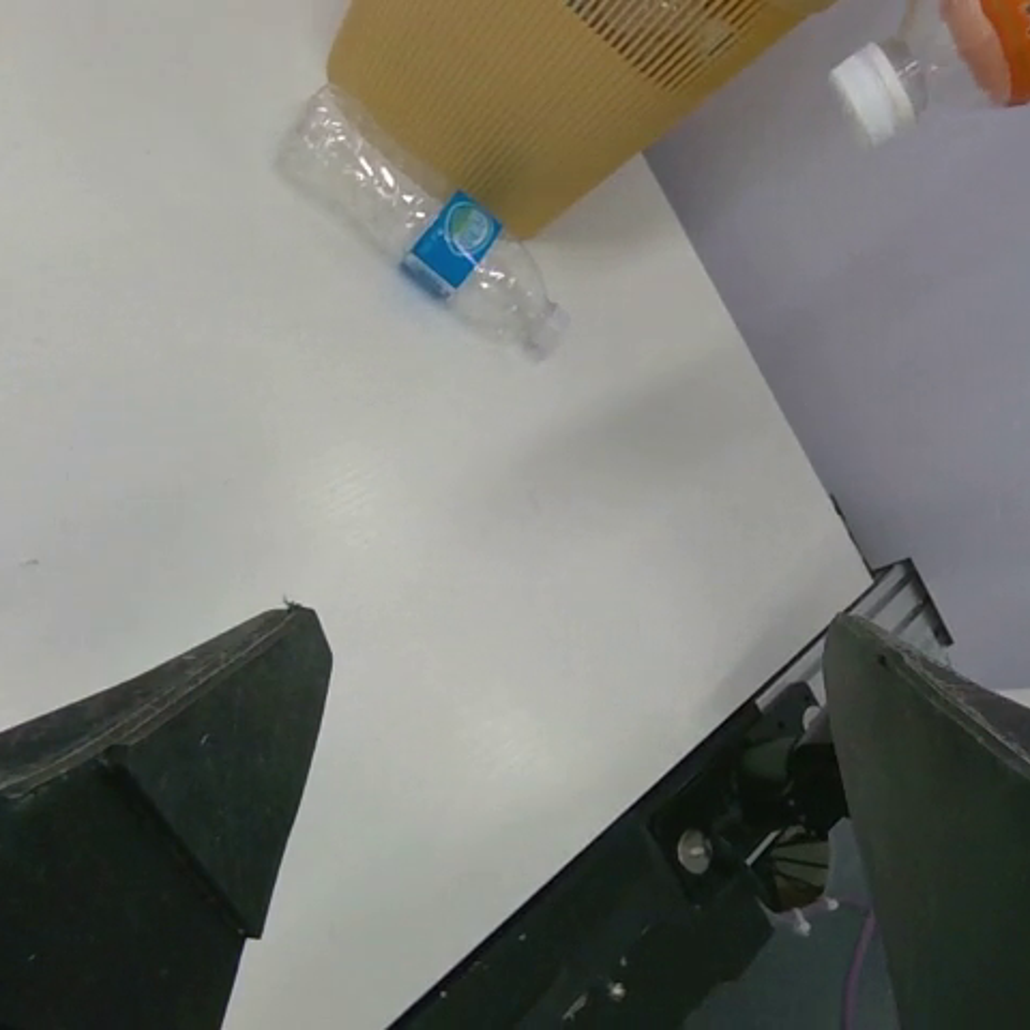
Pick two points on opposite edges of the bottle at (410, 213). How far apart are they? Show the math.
Physical size ≈ 22.0 cm
Edges: (299, 124), (560, 333)
Size in pixels = √((560 − 299)² + (333 − 124)²) = 334 px
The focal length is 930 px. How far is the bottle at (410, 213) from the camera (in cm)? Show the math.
Distance = focal length × physical size ÷ size in pixels = 930 × 22.0 ÷ 334 = 61.3 cm
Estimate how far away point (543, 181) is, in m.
0.64
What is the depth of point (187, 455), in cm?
52.2
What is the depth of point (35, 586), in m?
0.46
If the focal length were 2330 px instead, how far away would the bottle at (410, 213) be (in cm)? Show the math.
Distance = focal length × physical size ÷ size in pixels = 2330 × 22.0 ÷ 334 = 153.5 cm
